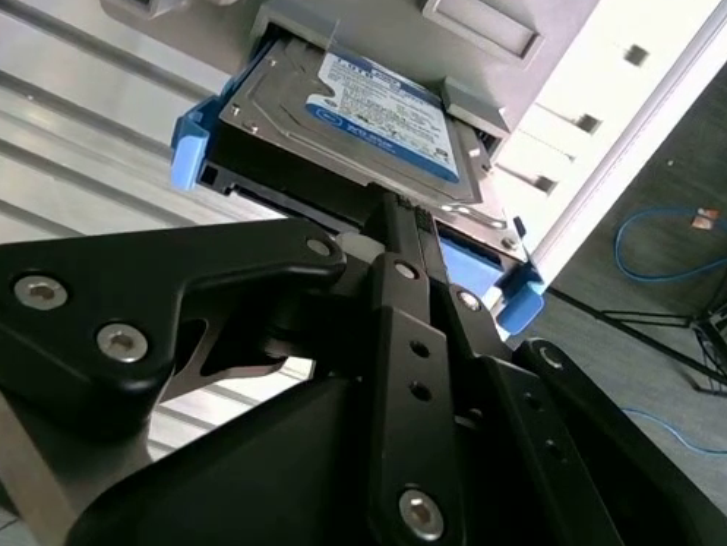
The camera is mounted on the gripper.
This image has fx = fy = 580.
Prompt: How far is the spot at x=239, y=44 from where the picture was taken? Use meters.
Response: It's roughly 0.288m from the lens.

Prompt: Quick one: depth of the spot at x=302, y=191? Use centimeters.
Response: Approximately 16.8cm.

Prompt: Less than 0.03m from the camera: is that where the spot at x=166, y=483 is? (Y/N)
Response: N.

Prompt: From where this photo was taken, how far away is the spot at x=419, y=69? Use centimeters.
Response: About 28.8cm.

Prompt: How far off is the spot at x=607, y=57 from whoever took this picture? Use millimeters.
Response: The depth is 292mm.

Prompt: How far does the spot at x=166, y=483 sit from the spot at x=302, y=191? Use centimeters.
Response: Approximately 11.6cm.

